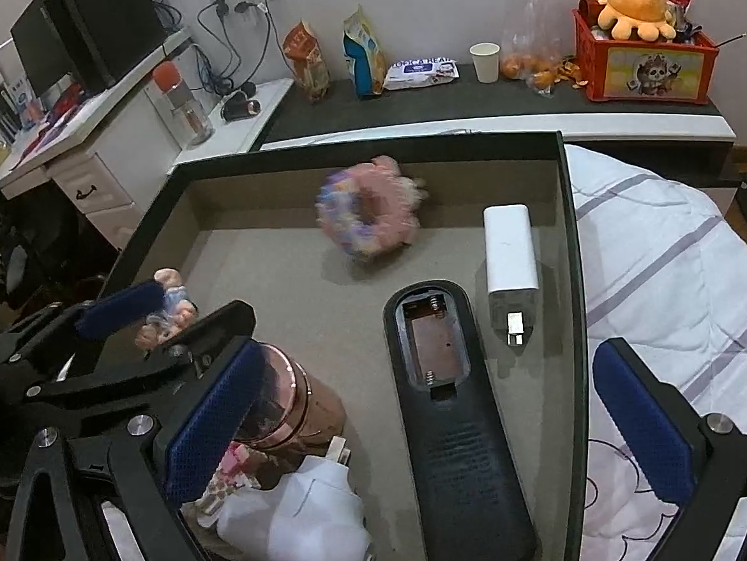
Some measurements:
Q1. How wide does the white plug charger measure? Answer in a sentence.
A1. The real-world width of the white plug charger is close to 2.2 centimetres.

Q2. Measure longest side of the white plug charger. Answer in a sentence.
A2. A ruler laid along the white plug charger would read about 6.9 centimetres.

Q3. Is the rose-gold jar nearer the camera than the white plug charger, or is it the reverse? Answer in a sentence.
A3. In this photo, of the rose-gold jar and the white plug charger, the one closer to the camera is the rose-gold jar.

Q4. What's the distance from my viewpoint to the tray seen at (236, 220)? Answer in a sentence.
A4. The distance from the camera to the tray seen at (236, 220) comes out to 28.4 centimetres.

